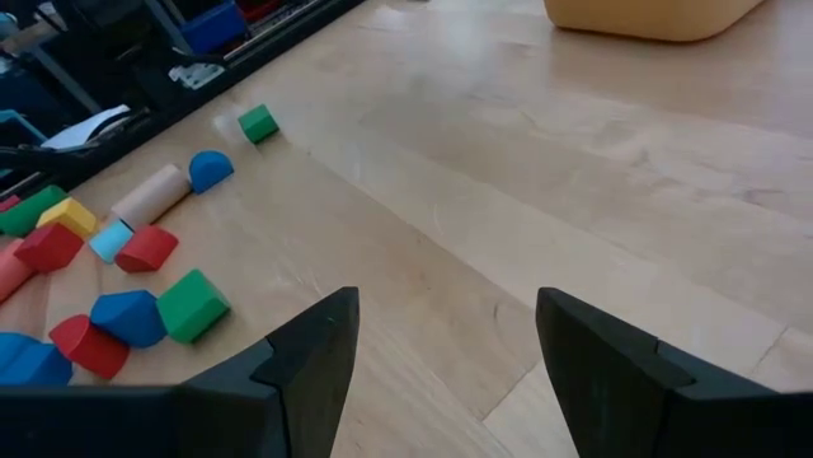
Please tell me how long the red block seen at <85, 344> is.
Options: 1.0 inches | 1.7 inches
1.7 inches
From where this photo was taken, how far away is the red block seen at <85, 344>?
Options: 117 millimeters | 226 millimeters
226 millimeters
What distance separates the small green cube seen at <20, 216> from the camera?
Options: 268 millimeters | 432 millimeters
432 millimeters
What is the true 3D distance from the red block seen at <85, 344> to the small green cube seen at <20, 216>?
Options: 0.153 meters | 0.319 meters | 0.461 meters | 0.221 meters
0.319 meters
